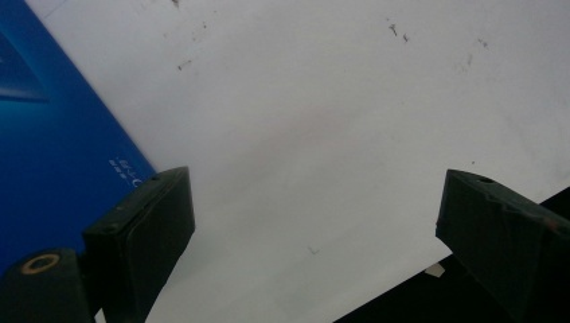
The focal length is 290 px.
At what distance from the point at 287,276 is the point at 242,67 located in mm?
156

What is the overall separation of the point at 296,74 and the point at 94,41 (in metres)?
0.137

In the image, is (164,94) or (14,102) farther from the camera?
(164,94)

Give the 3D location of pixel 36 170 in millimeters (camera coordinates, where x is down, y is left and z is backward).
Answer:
(4, 108, -126)

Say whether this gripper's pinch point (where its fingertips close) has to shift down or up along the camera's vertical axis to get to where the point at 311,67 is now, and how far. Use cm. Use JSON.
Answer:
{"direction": "up", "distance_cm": 7.1}

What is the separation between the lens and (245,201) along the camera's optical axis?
213 mm

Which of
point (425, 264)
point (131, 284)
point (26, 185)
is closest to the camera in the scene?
point (131, 284)

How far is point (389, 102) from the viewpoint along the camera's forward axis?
20.0 centimetres

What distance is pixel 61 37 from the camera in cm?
19.4

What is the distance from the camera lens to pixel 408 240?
217 mm

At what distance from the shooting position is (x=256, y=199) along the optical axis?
0.213 meters

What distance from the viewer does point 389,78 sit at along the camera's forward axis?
19.7cm

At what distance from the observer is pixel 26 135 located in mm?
130

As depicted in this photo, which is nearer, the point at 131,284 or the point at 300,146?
the point at 131,284

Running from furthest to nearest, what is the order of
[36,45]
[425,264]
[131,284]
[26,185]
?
[425,264]
[36,45]
[26,185]
[131,284]

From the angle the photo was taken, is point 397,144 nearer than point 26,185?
No

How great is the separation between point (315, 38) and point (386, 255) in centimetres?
16.4

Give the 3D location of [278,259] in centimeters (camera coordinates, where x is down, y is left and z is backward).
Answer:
(7.3, 0.5, -22.1)

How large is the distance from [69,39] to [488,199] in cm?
24.8

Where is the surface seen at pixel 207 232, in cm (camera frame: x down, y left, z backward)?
(5.2, 5.8, -21.8)

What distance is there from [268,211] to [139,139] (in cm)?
10.5

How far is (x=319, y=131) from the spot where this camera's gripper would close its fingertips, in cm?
9.6

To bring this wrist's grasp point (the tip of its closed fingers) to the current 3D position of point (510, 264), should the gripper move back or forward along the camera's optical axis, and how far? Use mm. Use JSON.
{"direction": "back", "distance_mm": 45}

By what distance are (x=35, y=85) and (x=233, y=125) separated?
0.109m

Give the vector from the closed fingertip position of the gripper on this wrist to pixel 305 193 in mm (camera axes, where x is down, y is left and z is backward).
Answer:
(15, -5, -98)

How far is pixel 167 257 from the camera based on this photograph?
0.083 m

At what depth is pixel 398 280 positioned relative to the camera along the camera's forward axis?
22.4cm
